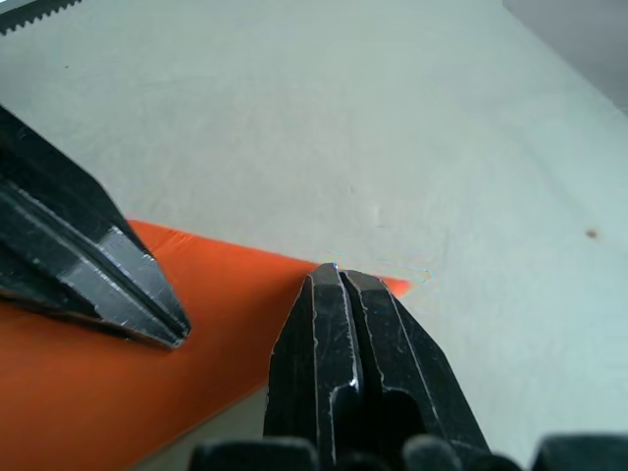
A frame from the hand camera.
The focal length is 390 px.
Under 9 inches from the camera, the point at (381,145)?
yes
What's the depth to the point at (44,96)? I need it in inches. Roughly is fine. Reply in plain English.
The camera sees the point at (44,96) at a depth of 5 inches.
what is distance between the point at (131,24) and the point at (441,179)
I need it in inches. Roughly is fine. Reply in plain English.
The 3D distance between the point at (131,24) and the point at (441,179) comes to 6 inches.
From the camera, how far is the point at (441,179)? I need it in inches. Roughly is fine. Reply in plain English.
In this image, the depth of the point at (441,179) is roughly 5 inches.
